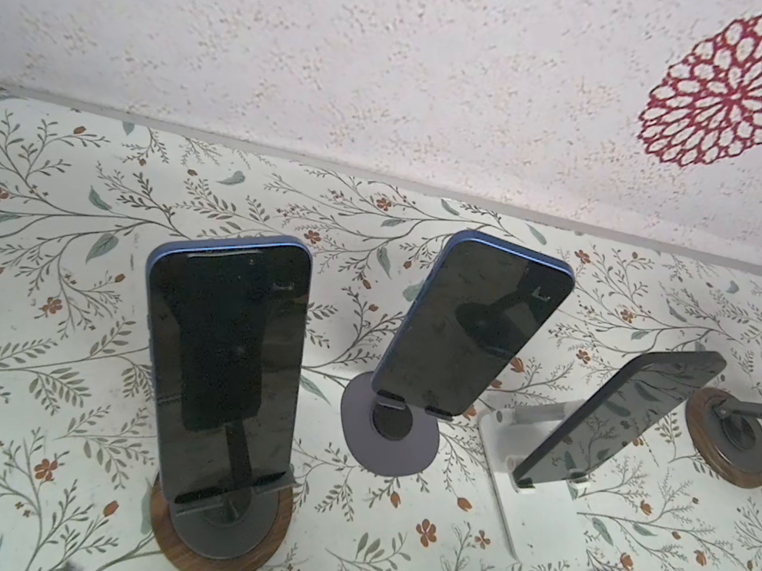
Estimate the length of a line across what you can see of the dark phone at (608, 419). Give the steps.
Real size ≈ 15.0 cm
Edge pixels: (524, 485), (694, 352)
Size in pixels = √((694 - 524)² + (485 - 352)²) = 216 px
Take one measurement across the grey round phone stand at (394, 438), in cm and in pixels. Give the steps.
Real size ≈ 8.5 cm
Edge pixels: (340, 401), (430, 464)
Size in pixels = √((430 - 340)² + (464 - 401)²) = 110 px
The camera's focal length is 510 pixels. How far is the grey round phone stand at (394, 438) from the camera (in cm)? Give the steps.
Distance = focal length × real size / size in pixels = 510 × 8.5 / 110 = 39.4 cm
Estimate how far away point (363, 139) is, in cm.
54.8
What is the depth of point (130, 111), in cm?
51.5
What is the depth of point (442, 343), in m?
0.316
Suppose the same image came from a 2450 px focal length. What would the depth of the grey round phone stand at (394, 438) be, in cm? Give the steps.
Distance = focal length × real size / size in pixels = 2450 × 8.5 / 110 = 189.3 cm
